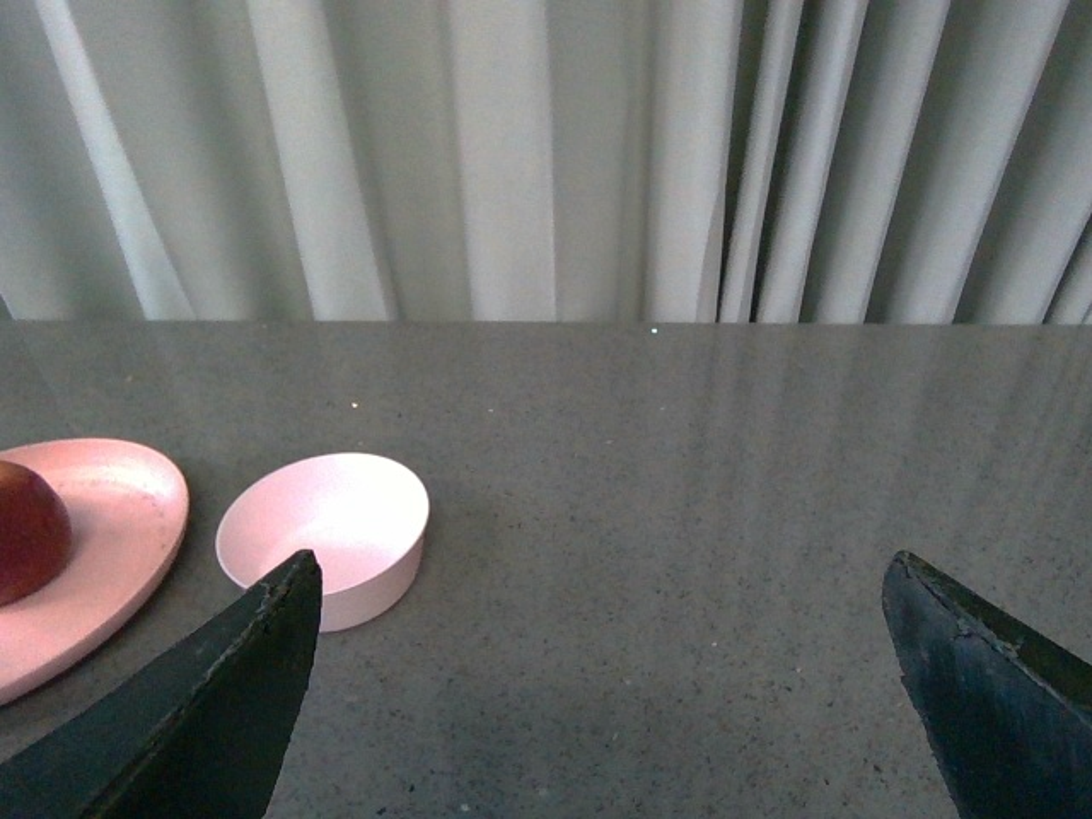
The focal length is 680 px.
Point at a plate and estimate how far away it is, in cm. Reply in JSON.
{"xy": [123, 493], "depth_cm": 47.2}
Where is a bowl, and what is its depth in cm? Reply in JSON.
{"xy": [354, 507], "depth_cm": 44.3}
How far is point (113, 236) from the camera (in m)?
0.688
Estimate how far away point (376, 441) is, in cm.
53.3
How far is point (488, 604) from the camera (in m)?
0.394
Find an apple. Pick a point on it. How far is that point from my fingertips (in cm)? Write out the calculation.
Where the fingertips would meet: at (599, 570), depth ~ 10.0 cm
Apple: at (36, 528), depth ~ 38.8 cm
Forward = object depth - fingertip depth = 38.8 - 10.0 = 28.8 cm
Right of the fingertips ~ -30.2 cm
Down from the fingertips ~ 4.1 cm
Total distance = sqrt(forward**2 + right**2 + down**2) = sqrt(28.8**2 + (-30.2)**2 + 4.1**2) = 41.9 cm
